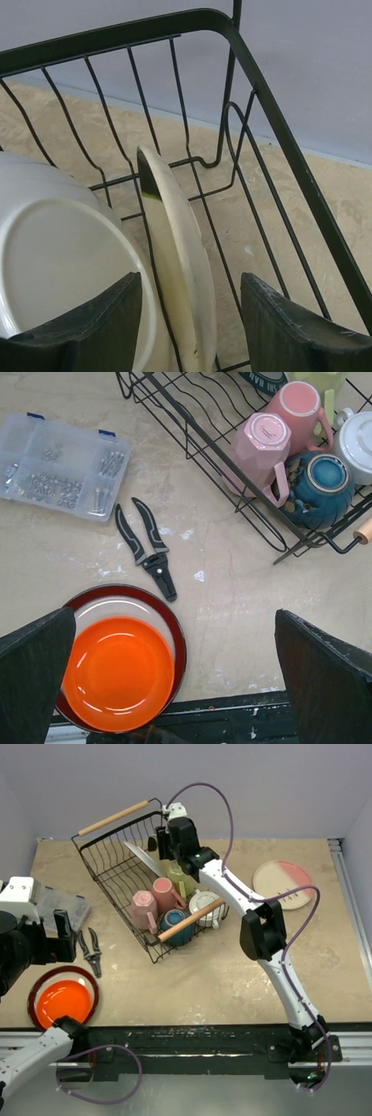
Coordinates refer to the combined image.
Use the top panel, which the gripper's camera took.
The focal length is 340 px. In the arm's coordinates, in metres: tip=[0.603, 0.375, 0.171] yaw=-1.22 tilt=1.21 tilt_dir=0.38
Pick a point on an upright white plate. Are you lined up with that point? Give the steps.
Upright white plate: at (175, 229)
Going straight down, the gripper lands at: (190, 280)
Gap right in the image ≈ -0.007 m
Gap up in the image ≈ 0.022 m
Image right, in the arm's axes = (cos(yaw), sin(yaw)) = (cos(-1.22), sin(-1.22)) = (0.344, -0.939)
Image up, in the arm's axes = (-sin(yaw), cos(yaw)) = (0.939, 0.344)
Move = gap right * image right + gap up * image up = -0.007 * (0.344, -0.939) + 0.022 * (0.939, 0.344) = (0.018, 0.014) m
Target = tip + move = (0.603, 0.375) + (0.018, 0.014) = (0.621, 0.389) m
Distance to move = sqrt(0.018^2 + 0.014^2) = 0.023 m
Lined up (within 0.02 m)? 0.023 >= 0.02, so no
